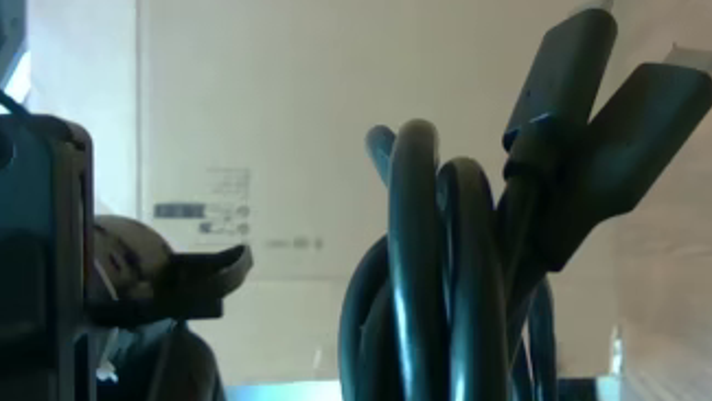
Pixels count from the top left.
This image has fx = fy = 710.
Does pixel x=432, y=36 or pixel x=454, y=272 sit farther from the camera?
Pixel x=432, y=36
What's the z-distance of pixel x=632, y=239 from the camera in centimeters?
88.4 cm
Can you tell how far pixel x=621, y=235 is from the camera in centimeters?
92.0 cm
Along the viewing direction, how far away is pixel x=86, y=82 in centimeters?
101.2 cm
For this image, determine the depth of pixel x=7, y=172. (in centimeters)
15.9 cm
Give the depth of pixel x=412, y=283 relative to the camera. (in centimeters)
7.7 cm
How far does pixel x=632, y=239 sit from pixel x=432, y=36 in centimeters?
39.2 cm
